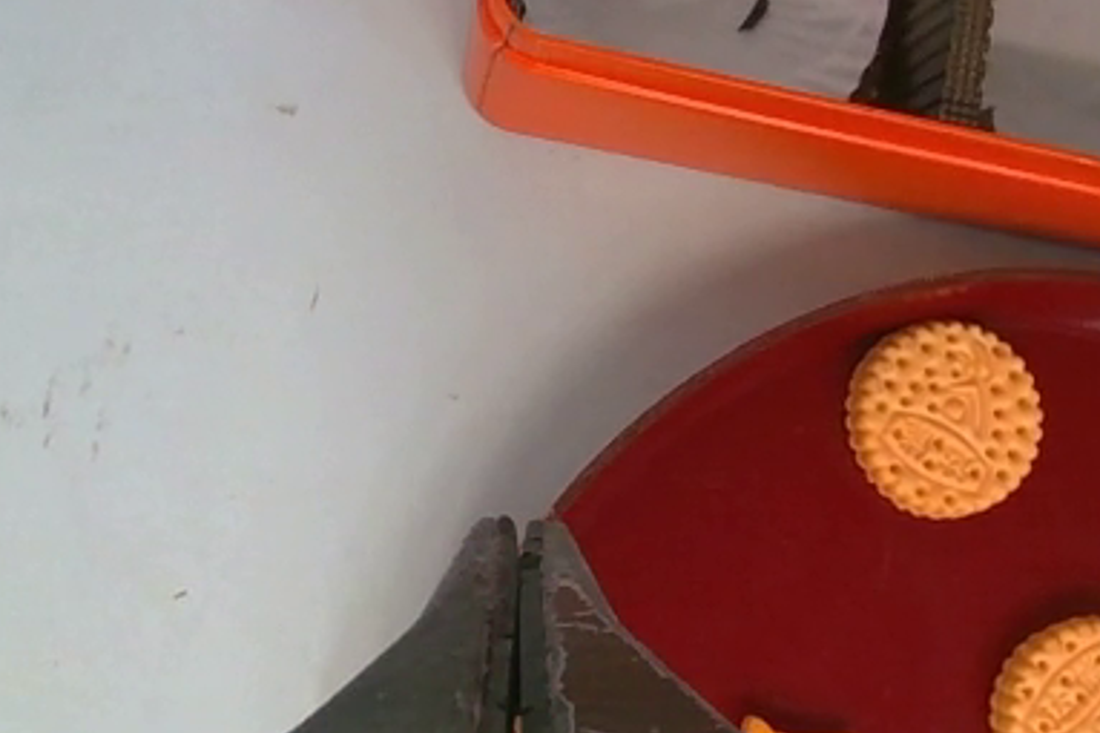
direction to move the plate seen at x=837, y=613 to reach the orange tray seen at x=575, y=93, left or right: left
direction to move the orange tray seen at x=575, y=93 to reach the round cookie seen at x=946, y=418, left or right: right
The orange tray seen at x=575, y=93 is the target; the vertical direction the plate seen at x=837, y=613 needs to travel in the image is up.
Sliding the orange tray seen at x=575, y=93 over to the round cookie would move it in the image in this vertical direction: down.
